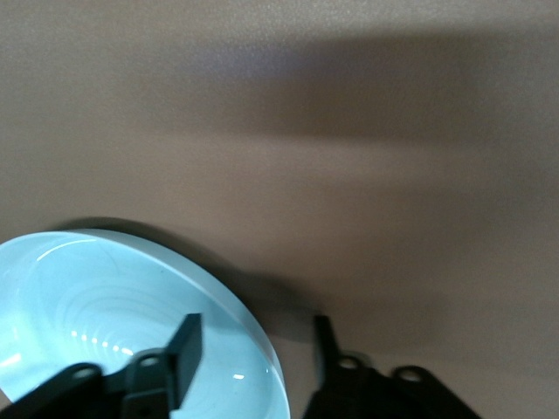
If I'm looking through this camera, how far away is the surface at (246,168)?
From the lens, the surface at (246,168) is about 13.0cm away.
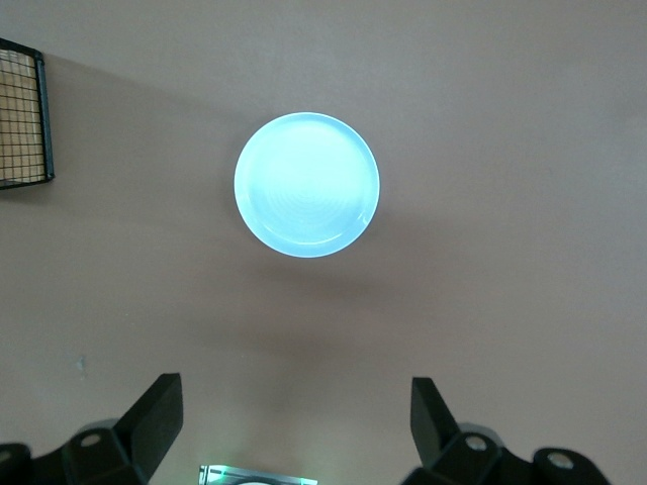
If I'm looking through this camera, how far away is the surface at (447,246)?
From the lens, the surface at (447,246) is about 53.7cm away.
